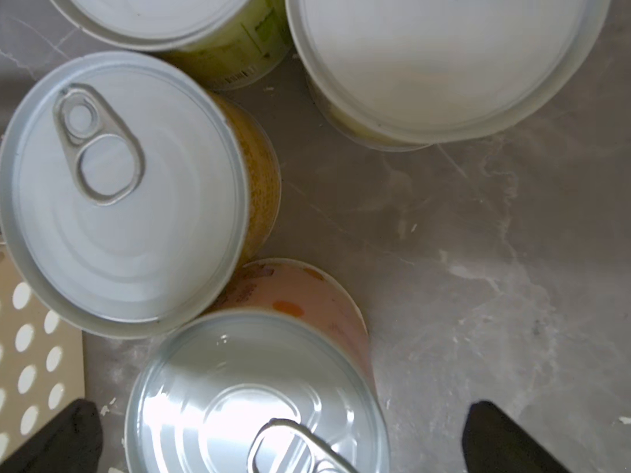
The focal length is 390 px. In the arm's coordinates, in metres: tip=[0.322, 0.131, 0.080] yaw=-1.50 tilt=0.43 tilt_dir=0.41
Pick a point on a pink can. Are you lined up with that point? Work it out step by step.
Pink can: pixel (257, 450)
Where the gripper would land: (283, 391)
Offset right in the image: about -0.007 m
Offset up in the image: about -0.017 m
Image right, in the arm's axes = (cos(yaw), sin(yaw)) = (cos(-1.50), sin(-1.50)) = (0.071, -0.997)
Image up, in the arm's axes = (-sin(yaw), cos(yaw)) = (0.997, 0.071)
Move = offset right * image right + offset up * image up = -0.007 * (0.071, -0.997) + (-0.017) * (0.997, 0.071) = (-0.017, 0.006) m
New position = tip + move = (0.322, 0.131) + (-0.017, 0.006) = (0.305, 0.137) m
Distance to move = sqrt((-0.017)^2 + 0.006^2) = 0.018 m
Lined up (within 0.02 m)? 0.018 < 0.02, so yes
